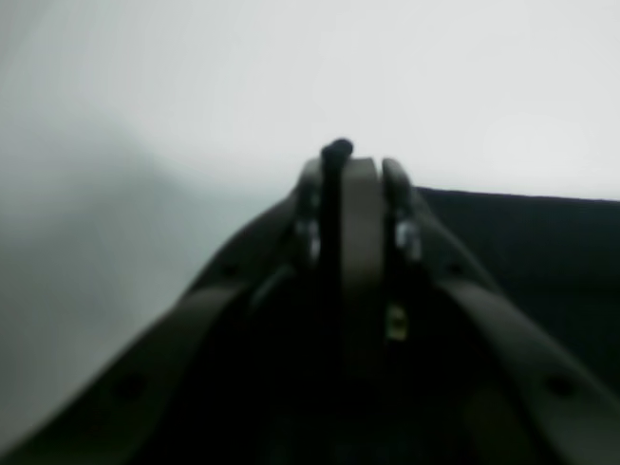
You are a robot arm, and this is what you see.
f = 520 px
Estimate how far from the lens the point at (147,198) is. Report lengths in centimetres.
24.5 cm
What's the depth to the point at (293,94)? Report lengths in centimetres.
23.9 cm
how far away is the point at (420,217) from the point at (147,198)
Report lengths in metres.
0.174 m
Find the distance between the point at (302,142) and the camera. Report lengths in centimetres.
23.4 cm
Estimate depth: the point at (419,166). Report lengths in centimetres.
22.0 cm
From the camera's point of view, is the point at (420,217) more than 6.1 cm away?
yes
